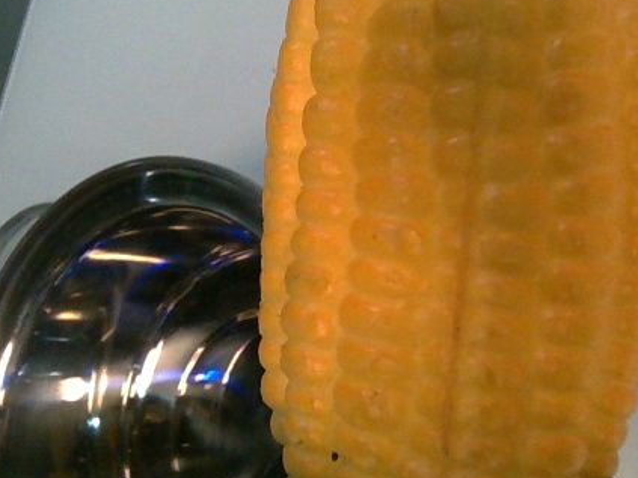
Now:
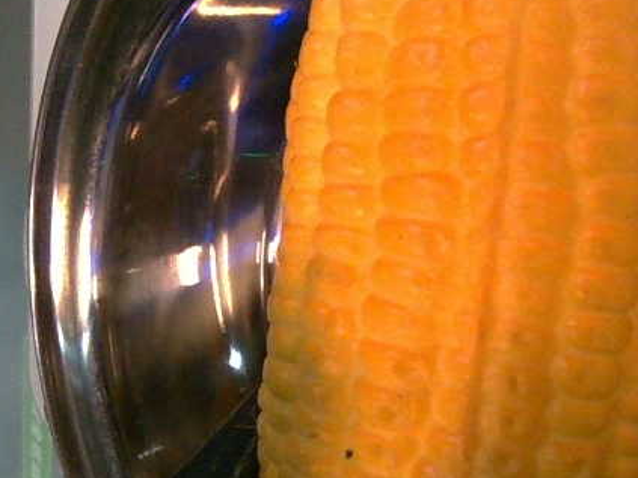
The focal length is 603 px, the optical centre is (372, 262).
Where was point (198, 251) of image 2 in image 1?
[79, 396]
